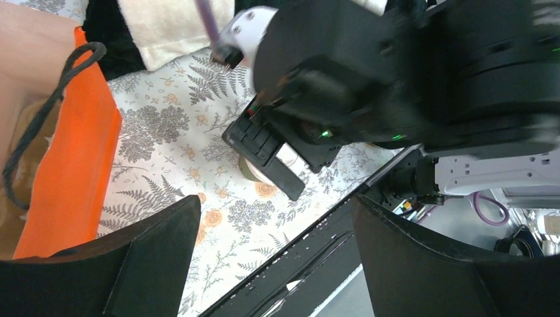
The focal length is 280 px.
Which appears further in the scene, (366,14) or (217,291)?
(217,291)

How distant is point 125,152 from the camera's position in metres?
0.44

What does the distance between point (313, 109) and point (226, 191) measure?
14.12 inches

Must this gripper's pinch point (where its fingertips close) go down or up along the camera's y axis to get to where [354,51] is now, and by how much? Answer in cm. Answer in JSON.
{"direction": "up", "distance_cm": 6.9}

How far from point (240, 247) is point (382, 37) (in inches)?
16.49

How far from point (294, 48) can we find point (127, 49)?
36.6 centimetres

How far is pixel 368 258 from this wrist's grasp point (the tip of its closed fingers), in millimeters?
53

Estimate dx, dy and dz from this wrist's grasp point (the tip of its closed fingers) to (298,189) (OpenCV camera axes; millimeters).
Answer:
(20, 10, 144)

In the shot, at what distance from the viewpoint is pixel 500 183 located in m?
0.37

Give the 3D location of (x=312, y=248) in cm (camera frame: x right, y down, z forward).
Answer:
(5.9, 16.3, 53.2)

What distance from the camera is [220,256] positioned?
0.47 meters

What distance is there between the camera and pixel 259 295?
48.4 cm

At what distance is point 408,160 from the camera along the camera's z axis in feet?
2.10

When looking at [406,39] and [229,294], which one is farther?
[229,294]

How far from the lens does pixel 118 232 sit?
9.2cm

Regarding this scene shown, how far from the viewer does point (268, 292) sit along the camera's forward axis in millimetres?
491

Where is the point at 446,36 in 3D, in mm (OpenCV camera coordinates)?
(84, -64, 143)

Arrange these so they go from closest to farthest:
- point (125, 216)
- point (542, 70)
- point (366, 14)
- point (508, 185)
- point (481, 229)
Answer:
point (542, 70), point (366, 14), point (508, 185), point (125, 216), point (481, 229)

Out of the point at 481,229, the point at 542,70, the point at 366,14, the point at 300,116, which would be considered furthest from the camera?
the point at 481,229

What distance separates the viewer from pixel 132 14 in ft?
1.17

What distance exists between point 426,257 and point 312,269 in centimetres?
48.4

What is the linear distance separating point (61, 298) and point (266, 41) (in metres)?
0.14

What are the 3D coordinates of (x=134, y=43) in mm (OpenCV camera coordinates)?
(-206, -165, 393)

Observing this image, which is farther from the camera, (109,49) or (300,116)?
(109,49)

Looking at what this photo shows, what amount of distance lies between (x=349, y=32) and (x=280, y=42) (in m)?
0.03

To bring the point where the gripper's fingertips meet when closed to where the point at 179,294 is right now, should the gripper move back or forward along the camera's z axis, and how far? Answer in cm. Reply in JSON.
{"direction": "back", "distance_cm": 3.3}

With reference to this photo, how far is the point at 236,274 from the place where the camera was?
18.72 inches
